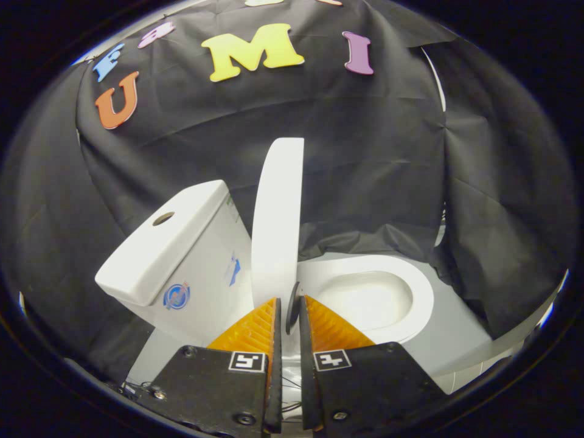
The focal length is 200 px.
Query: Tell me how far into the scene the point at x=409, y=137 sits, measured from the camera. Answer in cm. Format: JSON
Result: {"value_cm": 72.9}
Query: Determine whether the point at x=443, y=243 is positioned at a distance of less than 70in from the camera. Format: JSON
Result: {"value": true}
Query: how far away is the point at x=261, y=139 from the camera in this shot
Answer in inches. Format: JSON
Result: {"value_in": 31.0}
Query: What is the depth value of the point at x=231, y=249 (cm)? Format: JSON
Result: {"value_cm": 40.2}
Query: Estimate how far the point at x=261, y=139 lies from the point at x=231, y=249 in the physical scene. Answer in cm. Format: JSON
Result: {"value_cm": 61.1}
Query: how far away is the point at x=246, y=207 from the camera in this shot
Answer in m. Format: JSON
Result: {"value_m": 1.028}
